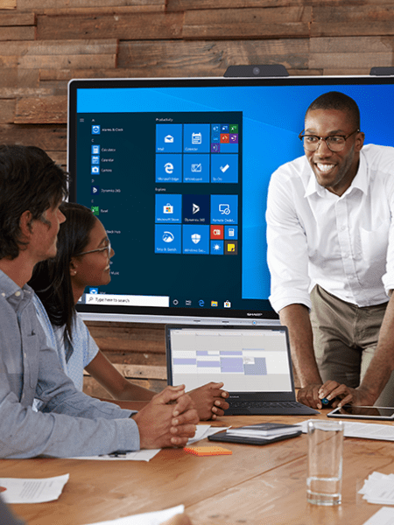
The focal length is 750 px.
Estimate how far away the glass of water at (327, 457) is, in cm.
133.9
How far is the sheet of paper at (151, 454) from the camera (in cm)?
164.9
